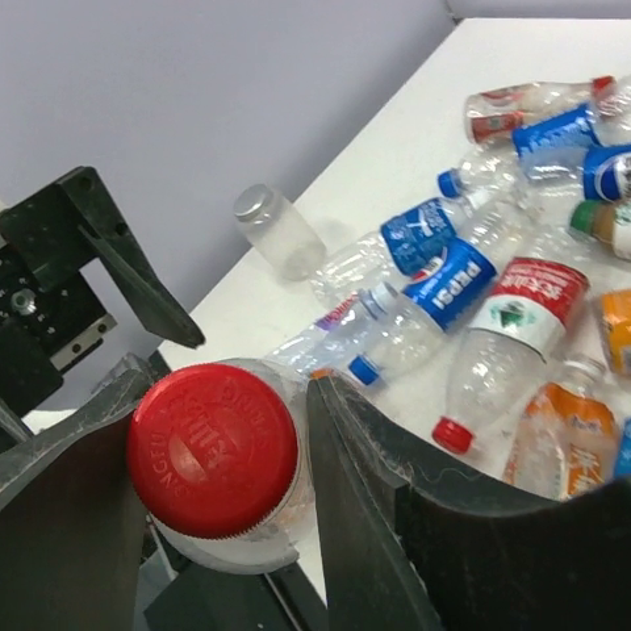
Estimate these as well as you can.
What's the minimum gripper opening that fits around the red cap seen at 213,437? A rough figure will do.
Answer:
Approximately 3 centimeters
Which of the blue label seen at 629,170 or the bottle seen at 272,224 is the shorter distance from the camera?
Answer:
The blue label
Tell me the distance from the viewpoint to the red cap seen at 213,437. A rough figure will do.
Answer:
Approximately 10 centimeters
